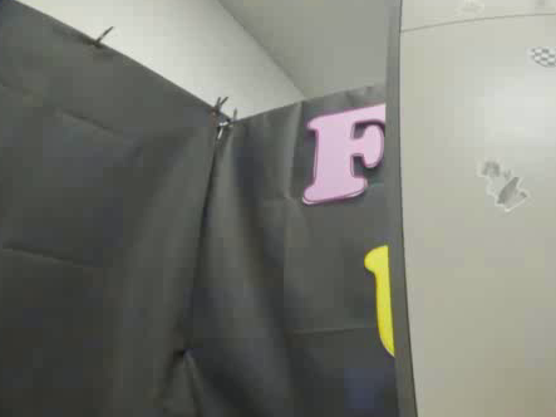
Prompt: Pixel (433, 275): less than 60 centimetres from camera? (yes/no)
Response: Yes.

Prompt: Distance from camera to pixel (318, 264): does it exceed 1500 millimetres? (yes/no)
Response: No.

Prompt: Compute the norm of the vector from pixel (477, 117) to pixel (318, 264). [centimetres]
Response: 74.6 centimetres.

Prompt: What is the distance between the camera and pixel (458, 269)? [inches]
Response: 12.5 inches.

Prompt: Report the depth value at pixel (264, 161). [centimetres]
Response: 128.8 centimetres.

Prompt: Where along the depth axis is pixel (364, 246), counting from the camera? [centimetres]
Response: 102.9 centimetres.

